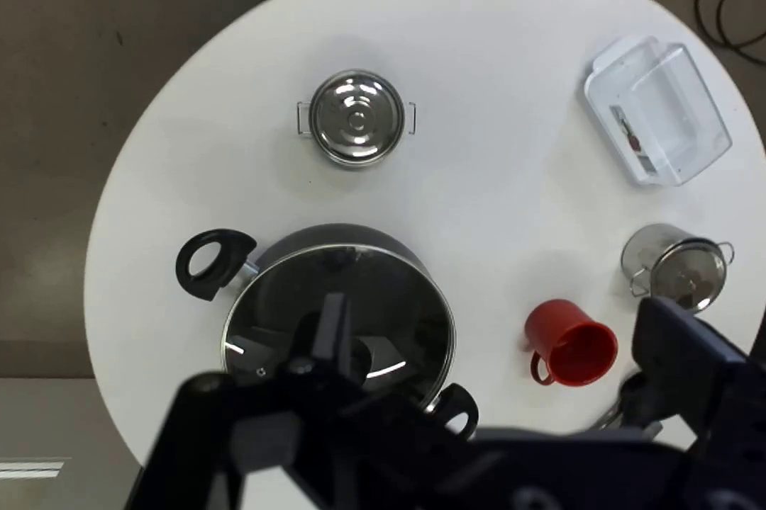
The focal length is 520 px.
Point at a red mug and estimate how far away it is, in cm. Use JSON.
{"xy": [563, 343], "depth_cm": 66.5}
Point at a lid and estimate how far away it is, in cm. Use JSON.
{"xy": [371, 291], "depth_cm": 60.9}
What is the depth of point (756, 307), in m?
0.750
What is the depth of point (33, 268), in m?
1.348
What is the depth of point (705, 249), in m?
0.607
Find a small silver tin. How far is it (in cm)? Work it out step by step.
Location: (356, 121)
Edges: (330, 78), (383, 157)
Size in the image = sqrt((383 - 330)**2 + (157 - 78)**2) = 95 px
True size ~ 9.8 cm
Depth = focal length * true size / size in the image = 520 * 9.8 / 95 = 53.6 cm
